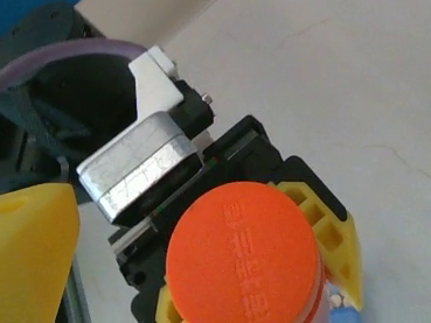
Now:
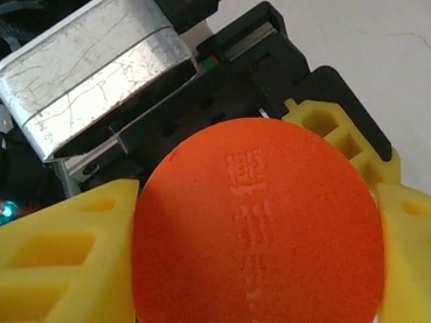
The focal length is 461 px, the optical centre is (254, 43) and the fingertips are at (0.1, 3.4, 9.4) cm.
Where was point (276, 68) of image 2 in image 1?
[259, 160]
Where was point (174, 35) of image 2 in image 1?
[186, 139]
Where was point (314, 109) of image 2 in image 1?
[288, 187]
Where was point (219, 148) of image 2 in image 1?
[218, 201]
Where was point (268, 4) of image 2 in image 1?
[251, 116]
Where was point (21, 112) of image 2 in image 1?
[97, 192]
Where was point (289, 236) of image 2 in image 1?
[264, 249]
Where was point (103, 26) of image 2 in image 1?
[143, 136]
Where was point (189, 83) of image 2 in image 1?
[199, 175]
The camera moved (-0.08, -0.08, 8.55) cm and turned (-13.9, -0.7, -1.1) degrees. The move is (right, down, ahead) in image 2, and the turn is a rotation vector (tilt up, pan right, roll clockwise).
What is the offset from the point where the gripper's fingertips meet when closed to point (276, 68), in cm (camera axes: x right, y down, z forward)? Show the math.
Match in image 1: (259, 160)
Lens distortion: too large to triangulate
Depth ≈ 16.6 cm
Right of the camera = (x - centre x) × depth / focal length = (276 - 254) × 16.6 / 461 = 0.8 cm
Down from the camera = (y - centre y) × depth / focal length = (68 - 43) × 16.6 / 461 = 0.9 cm
Offset = (right, down, depth) - fingertips = (0.8, 0.9, 16.6) - (0.1, 3.4, 9.4) = (0.7, -2.5, 7.2) cm
Would closing now pinch that exact spot? no
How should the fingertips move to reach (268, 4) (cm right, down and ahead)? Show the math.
Match in image 1: (251, 116)
Lens distortion: too large to triangulate
Depth ≈ 17.9 cm
Right of the camera = (x - centre x) × depth / focal length = (268 - 254) × 17.9 / 461 = 0.5 cm
Down from the camera = (y - centre y) × depth / focal length = (4 - 43) × 17.9 / 461 = -1.5 cm
Offset = (right, down, depth) - fingertips = (0.5, -1.5, 17.9) - (0.1, 3.4, 9.4) = (0.4, -4.9, 8.5) cm
Would closing now pinch that exact spot? no
